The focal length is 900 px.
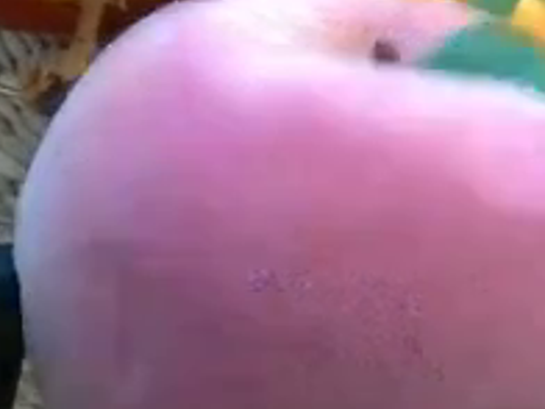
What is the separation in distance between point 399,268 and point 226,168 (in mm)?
17

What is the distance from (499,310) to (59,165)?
44 mm

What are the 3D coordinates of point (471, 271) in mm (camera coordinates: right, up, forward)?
(17, -6, 77)

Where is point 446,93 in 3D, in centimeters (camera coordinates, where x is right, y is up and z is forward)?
(1.6, 1.0, 8.2)

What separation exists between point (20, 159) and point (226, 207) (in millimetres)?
125

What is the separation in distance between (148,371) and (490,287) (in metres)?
0.031

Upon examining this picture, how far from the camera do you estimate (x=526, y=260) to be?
0.077 metres

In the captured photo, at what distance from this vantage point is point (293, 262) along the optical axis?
77 mm

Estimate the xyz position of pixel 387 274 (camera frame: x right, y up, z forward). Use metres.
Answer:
(0.010, -0.006, 0.077)

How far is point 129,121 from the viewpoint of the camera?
0.084 metres

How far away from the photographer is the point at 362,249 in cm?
7.7

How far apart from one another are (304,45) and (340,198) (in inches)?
0.69

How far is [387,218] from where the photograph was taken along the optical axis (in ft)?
0.252

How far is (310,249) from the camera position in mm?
77

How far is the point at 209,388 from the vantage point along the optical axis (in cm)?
8.2

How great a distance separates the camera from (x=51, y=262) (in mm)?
88

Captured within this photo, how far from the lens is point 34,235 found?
91 mm
